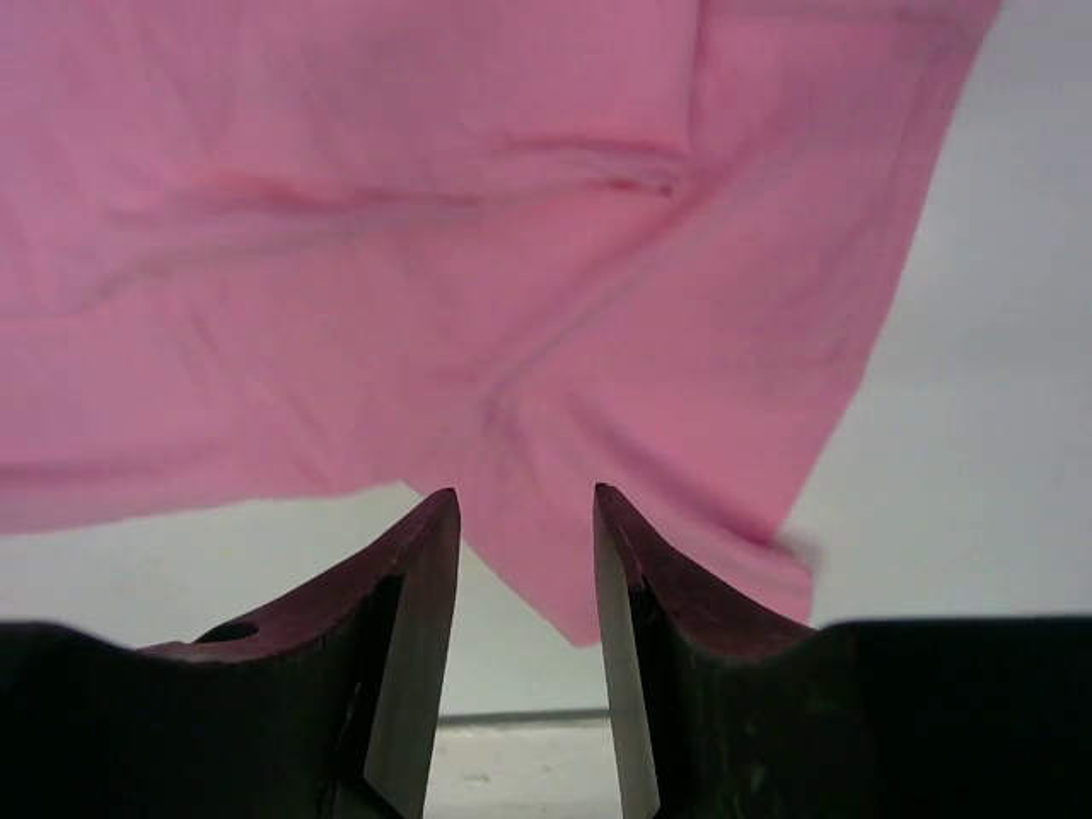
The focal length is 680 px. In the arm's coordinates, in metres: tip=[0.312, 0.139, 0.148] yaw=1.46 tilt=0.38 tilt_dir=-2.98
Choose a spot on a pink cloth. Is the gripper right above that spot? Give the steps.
Pink cloth: pixel (524, 251)
Going straight down, the gripper lands at: (569, 311)
Offset right in the image: about -0.016 m
Offset up in the image: about 0.023 m
Image right, in the arm's axes = (cos(yaw), sin(yaw)) = (cos(1.46), sin(1.46)) = (0.111, 0.994)
Image up, in the arm's axes = (-sin(yaw), cos(yaw)) = (-0.994, 0.111)
Move = offset right * image right + offset up * image up = -0.016 * (0.111, 0.994) + 0.023 * (-0.994, 0.111) = (-0.025, -0.013) m
Goal = tip + move = (0.312, 0.139) + (-0.025, -0.013) = (0.287, 0.126) m
Distance to move = sqrt((-0.025)^2 + (-0.013)^2) = 0.028 m
Lined up (within 0.02 m)? 0.028 >= 0.02, so no
